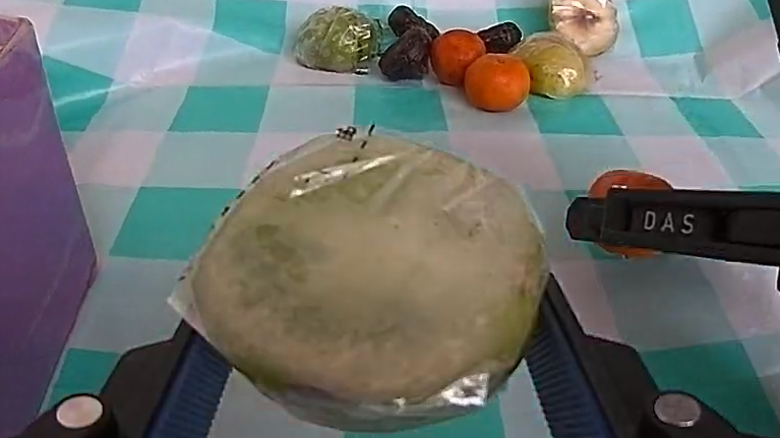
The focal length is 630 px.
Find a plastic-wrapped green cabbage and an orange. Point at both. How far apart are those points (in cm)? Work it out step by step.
Plastic-wrapped green cabbage: pixel (370, 285), depth: about 9.7 cm
Orange: pixel (494, 83), depth: about 38.7 cm
Offset in the image plane: about 9.1 cm
Depth offset = 38.7 - 9.7 = 29.0 cm
Total distance = sqrt(offset in the image plane^2 + depth offset^2) = sqrt(9.1^2 + 29.0^2) = 30.4 cm
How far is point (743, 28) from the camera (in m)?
0.449
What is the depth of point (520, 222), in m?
0.111
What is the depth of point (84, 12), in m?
0.403
